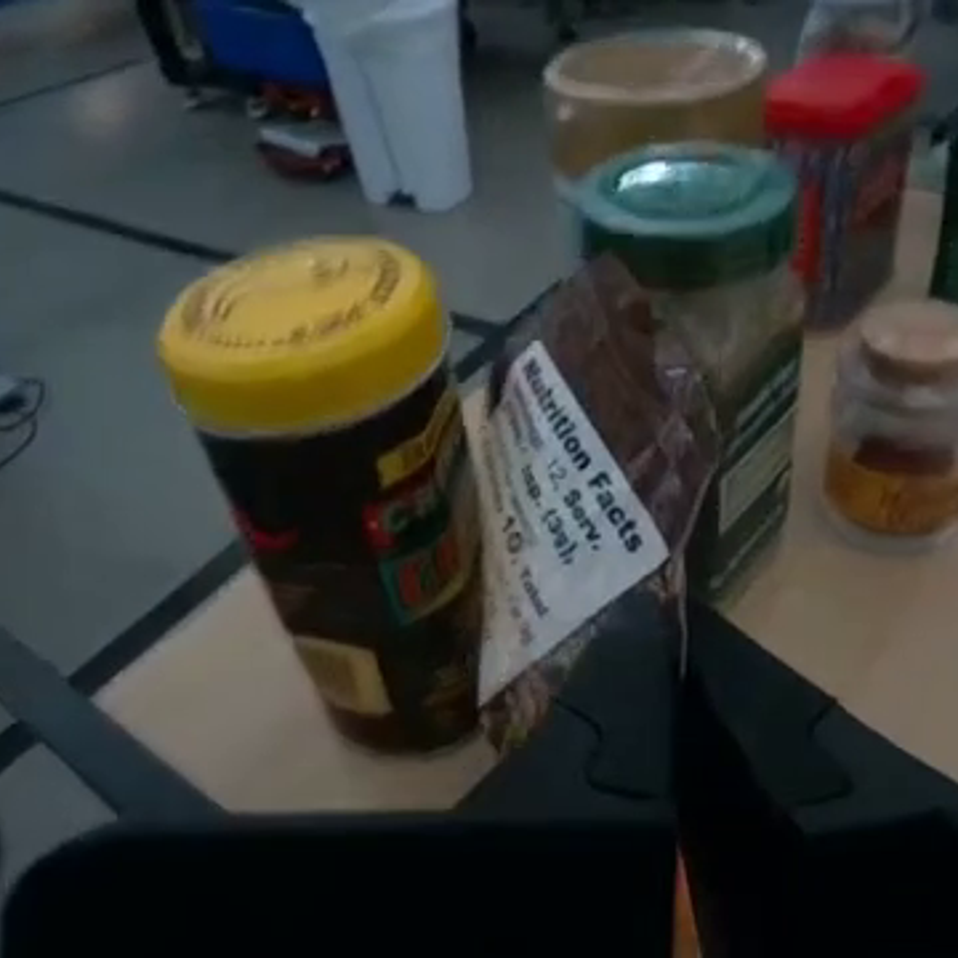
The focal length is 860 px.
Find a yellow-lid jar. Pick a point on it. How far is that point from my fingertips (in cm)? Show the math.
Where the fingertips would meet: at (677, 638), depth ≈ 11.0 cm
Yellow-lid jar: at (331, 480), depth ≈ 14.6 cm
Ahead = object depth − fingertip depth = 14.6 − 11.0 = 3.6 cm
Right of the fingertips ≈ -5.5 cm
Down from the fingertips ≈ -2.0 cm
Straight-line distance = √(ahead² + right² + down²) = √(3.6² + (-5.5)² + (-2.0)²) = 6.9 cm
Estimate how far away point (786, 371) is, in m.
0.197
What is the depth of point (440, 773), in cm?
19.7
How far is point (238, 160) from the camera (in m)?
3.151
